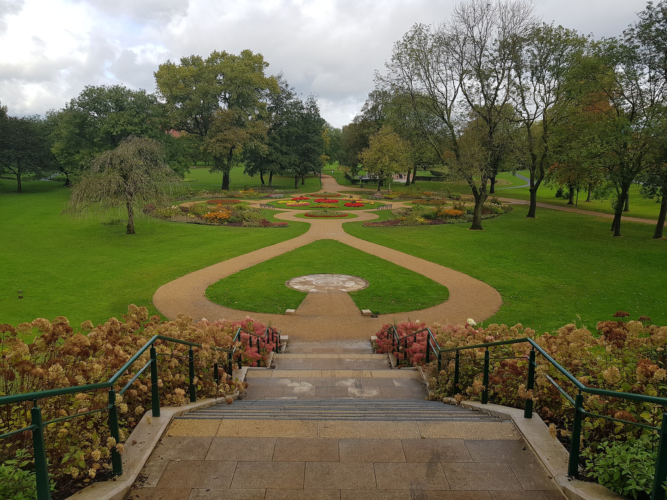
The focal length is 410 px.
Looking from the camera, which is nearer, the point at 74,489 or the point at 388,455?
the point at 74,489

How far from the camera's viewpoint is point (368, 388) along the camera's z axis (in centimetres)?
757

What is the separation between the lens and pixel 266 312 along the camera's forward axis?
504 inches

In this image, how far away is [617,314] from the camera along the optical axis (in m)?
6.50

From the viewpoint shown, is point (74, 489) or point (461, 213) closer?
point (74, 489)

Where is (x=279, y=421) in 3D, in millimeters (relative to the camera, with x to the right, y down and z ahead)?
(-618, 1966, 4684)

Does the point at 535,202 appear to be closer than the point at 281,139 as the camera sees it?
Yes

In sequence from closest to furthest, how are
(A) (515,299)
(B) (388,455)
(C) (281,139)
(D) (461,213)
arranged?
(B) (388,455), (A) (515,299), (D) (461,213), (C) (281,139)

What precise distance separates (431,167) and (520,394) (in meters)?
70.8

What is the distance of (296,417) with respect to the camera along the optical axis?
4.93 metres

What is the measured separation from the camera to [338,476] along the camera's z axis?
368 cm

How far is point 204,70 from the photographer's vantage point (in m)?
45.9

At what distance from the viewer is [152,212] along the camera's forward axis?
32.1 meters

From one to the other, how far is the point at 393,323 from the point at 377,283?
4.45 metres

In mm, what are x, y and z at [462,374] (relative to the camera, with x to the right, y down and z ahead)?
(2139, 2066, 6812)

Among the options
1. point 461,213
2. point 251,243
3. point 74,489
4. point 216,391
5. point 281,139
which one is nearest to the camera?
point 74,489

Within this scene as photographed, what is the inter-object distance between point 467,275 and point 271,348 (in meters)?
9.68

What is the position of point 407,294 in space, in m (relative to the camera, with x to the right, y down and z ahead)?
(2.60, 1.54, 14.30)

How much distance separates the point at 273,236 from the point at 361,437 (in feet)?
67.1

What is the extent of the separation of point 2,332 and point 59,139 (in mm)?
51547

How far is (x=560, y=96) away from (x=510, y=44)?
6039mm

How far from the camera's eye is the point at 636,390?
429 cm

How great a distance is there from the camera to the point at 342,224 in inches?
1139
